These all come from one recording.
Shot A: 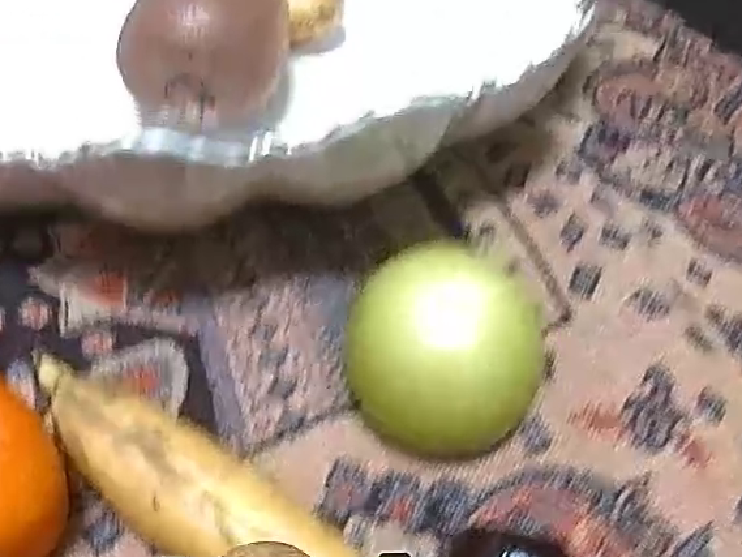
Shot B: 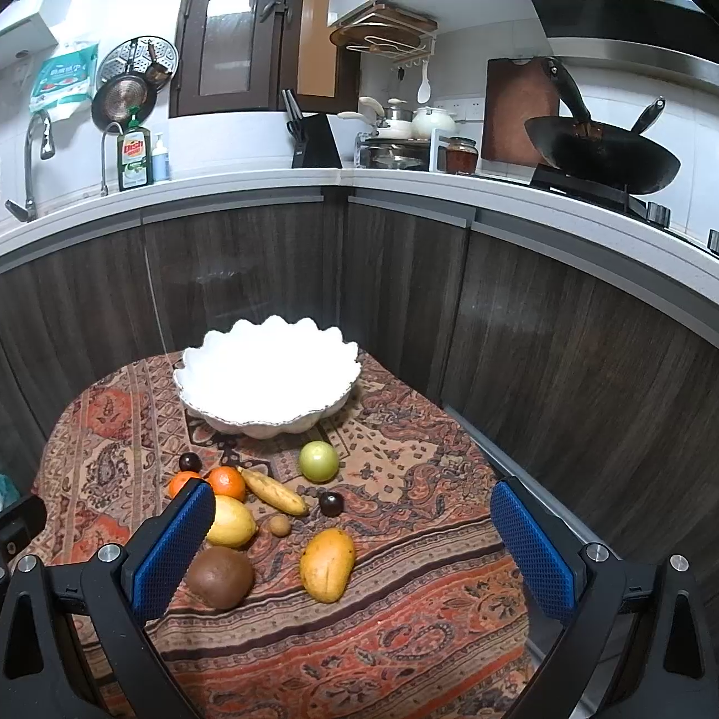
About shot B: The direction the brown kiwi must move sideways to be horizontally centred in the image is right.
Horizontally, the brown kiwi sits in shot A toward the left.
